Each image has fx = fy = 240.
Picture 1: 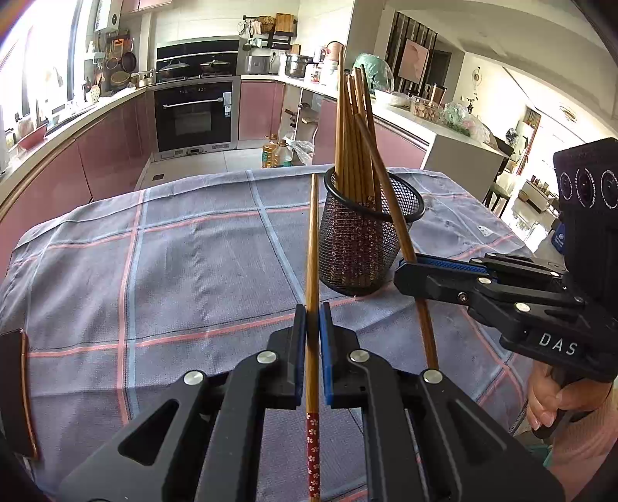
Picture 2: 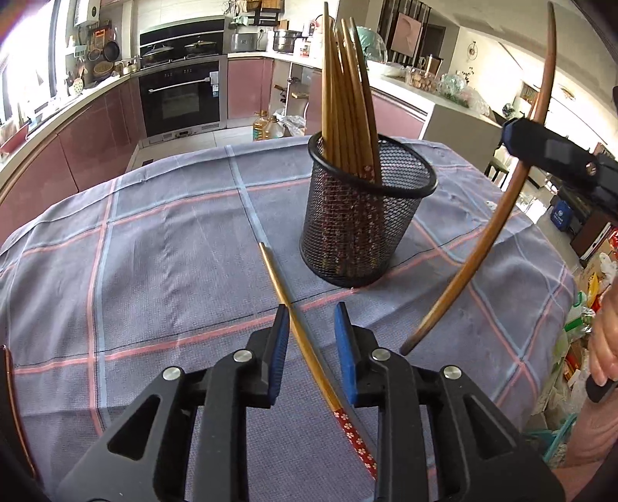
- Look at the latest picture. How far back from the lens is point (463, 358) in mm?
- 152 mm
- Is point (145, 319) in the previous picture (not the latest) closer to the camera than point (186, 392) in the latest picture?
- no
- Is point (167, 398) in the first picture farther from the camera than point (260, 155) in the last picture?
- no
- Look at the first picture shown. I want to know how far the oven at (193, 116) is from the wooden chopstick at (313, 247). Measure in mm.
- 2366 mm
